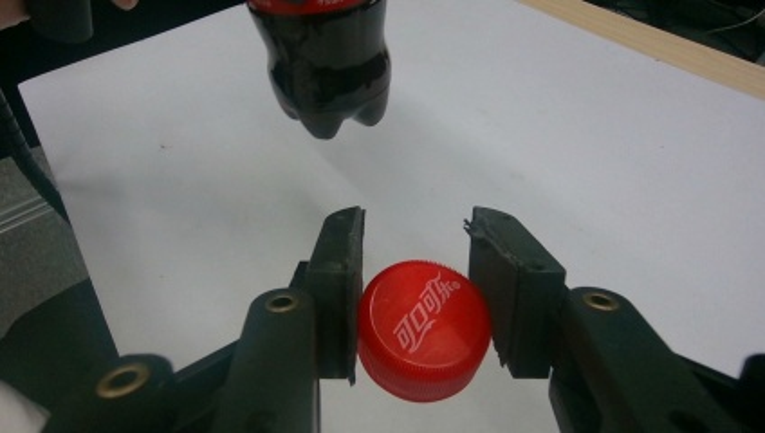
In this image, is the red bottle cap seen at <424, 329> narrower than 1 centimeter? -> nope
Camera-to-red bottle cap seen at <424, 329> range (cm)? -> 8.0
